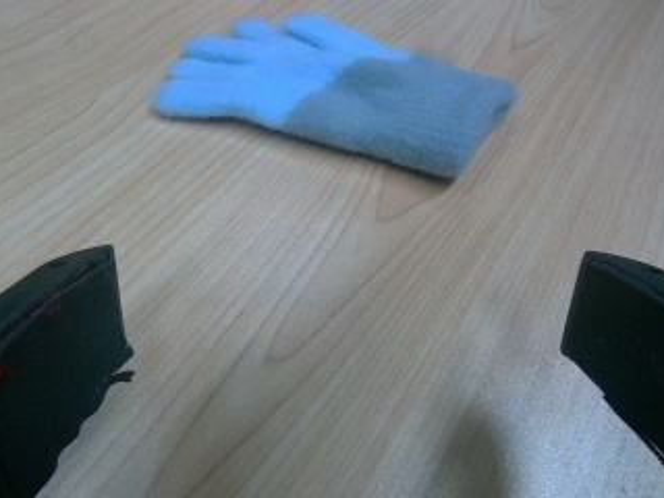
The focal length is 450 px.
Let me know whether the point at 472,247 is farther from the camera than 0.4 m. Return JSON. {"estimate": false}
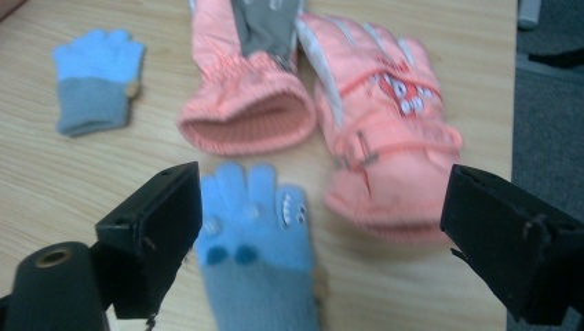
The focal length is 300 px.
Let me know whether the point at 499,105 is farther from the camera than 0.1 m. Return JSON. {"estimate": true}
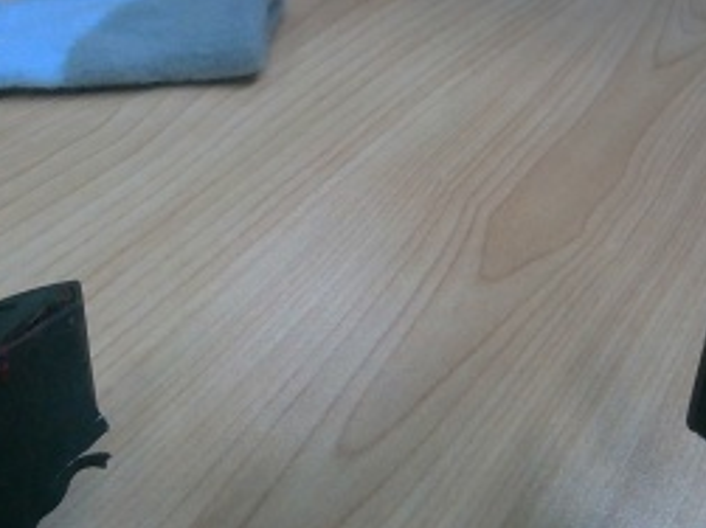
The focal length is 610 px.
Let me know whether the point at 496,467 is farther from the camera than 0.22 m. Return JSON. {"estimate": false}
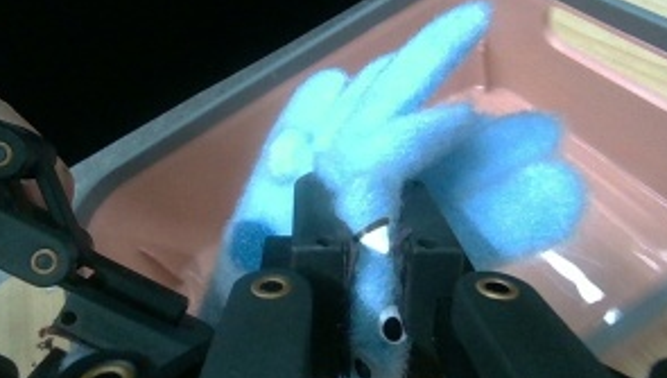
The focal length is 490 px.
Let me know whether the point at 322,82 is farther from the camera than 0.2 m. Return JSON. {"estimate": false}
